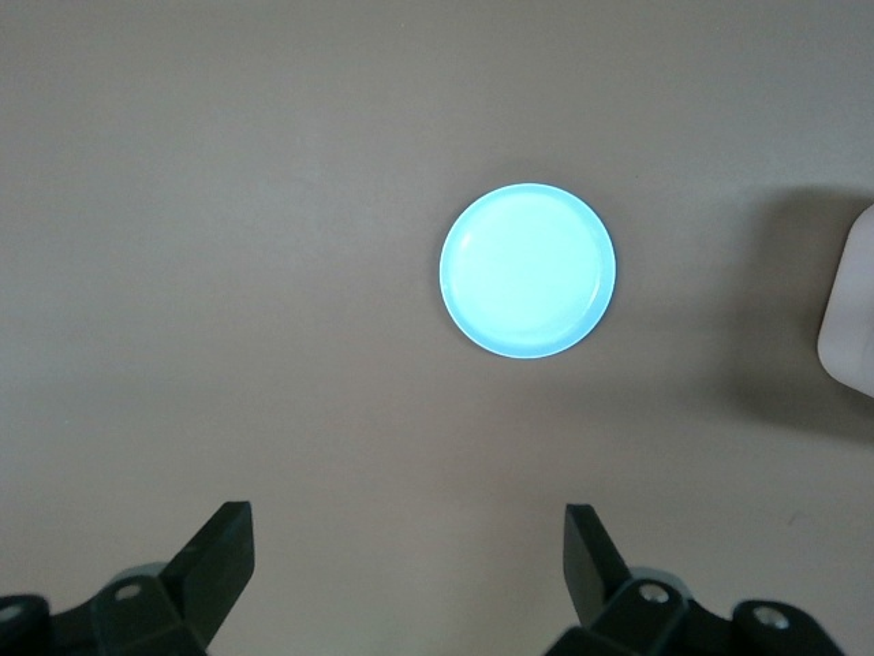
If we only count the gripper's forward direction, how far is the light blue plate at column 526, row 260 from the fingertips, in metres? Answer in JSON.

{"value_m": 0.422}

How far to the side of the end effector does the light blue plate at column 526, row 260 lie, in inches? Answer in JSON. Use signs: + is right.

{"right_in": 4.0}

